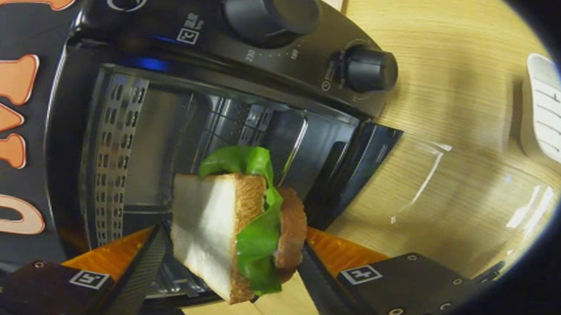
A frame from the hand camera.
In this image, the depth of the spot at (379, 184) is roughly 168 millimeters.
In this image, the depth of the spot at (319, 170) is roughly 180 millimeters.
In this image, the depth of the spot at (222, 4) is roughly 75 millimeters.
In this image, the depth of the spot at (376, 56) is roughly 113 millimeters.
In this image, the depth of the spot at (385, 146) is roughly 162 millimeters.
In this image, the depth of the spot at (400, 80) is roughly 159 millimeters.
